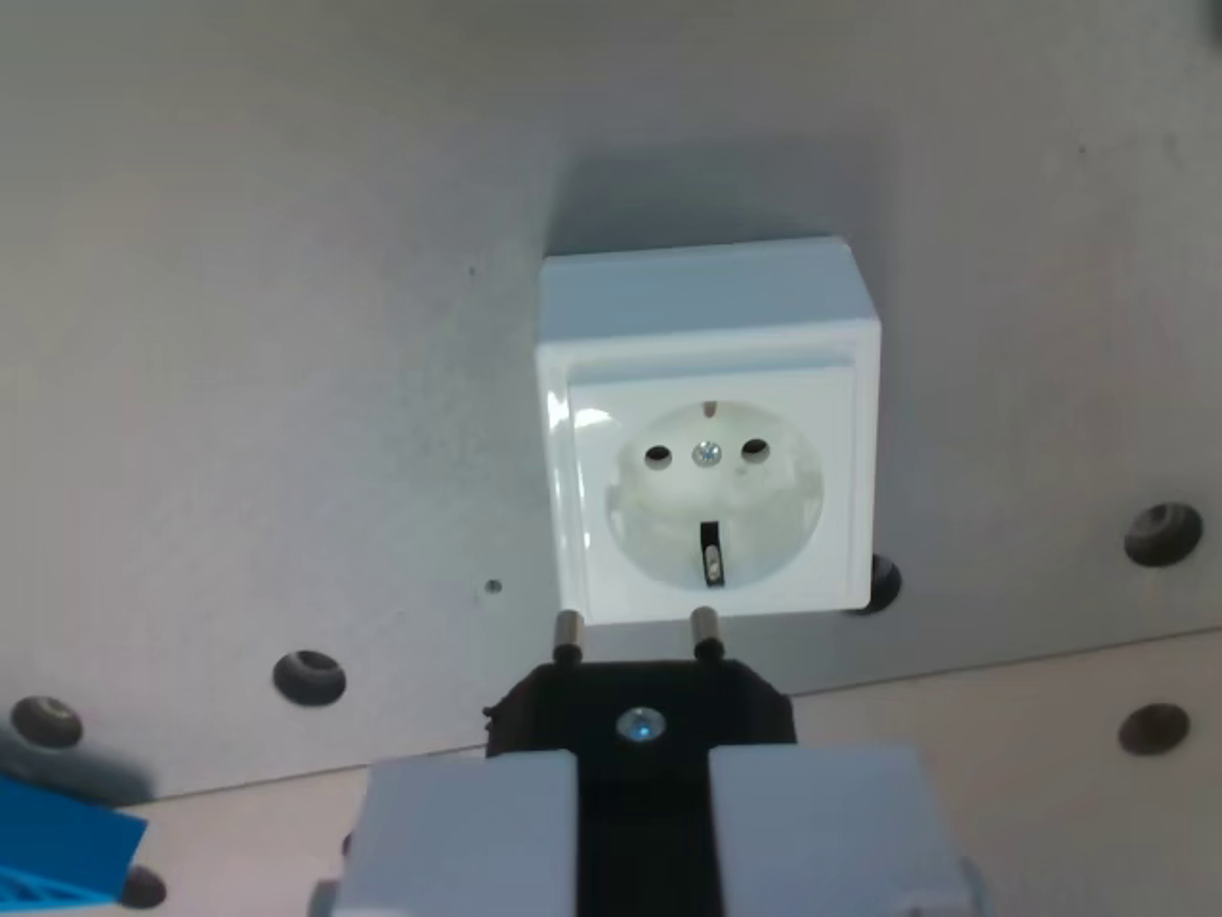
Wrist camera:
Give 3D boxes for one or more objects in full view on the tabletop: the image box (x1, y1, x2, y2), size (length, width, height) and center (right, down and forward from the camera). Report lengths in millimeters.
white power socket: [537, 239, 880, 625], [62, 62, 48], [18, -7, 233] mm

